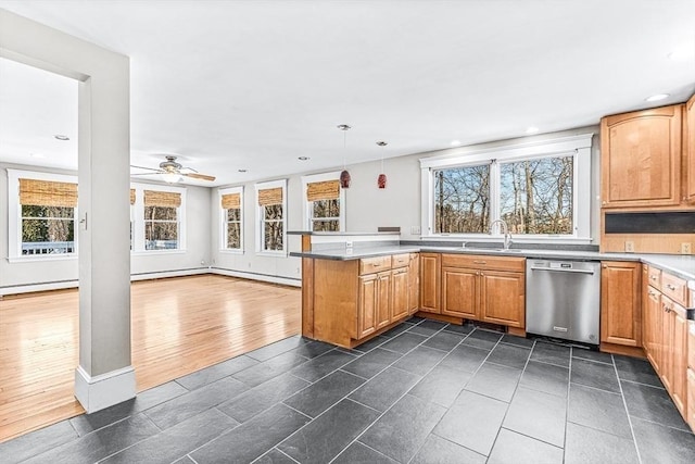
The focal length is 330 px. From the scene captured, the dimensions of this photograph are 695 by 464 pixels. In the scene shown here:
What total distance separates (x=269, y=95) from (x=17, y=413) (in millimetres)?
2933

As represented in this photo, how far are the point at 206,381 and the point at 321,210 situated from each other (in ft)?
14.1

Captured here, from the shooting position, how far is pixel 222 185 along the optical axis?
8.43m

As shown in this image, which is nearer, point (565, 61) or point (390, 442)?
point (390, 442)

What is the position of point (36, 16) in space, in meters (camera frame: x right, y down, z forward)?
(-1.74, -1.20, 1.85)

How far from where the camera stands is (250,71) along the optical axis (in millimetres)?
2545

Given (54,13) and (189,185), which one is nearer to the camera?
(54,13)

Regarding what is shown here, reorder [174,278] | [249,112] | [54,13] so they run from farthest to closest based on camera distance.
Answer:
[174,278], [249,112], [54,13]

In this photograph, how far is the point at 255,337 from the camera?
3.64 metres

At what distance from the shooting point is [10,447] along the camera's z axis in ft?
5.91

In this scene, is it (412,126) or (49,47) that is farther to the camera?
(412,126)

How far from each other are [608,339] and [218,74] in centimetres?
419

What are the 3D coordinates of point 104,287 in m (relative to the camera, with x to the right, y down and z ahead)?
(-1.60, 0.37, 2.19)

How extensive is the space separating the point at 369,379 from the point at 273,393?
0.75 meters

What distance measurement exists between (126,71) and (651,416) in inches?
163

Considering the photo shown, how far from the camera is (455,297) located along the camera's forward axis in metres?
4.03

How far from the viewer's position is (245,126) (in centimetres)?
392

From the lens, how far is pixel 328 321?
11.4 ft

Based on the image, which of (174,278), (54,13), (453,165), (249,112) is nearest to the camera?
(54,13)

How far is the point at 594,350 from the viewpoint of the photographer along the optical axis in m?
3.24

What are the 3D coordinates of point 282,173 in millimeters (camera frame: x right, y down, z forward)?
(-1345, -1221, 6895)

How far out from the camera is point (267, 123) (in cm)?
380

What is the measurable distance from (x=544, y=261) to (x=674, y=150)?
59.6 inches
